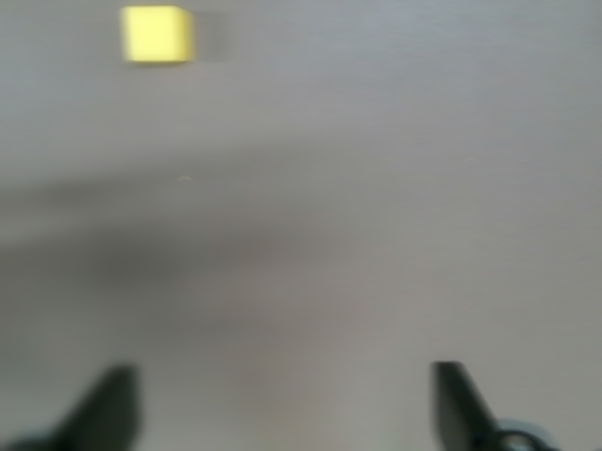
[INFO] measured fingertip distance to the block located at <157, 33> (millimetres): 393
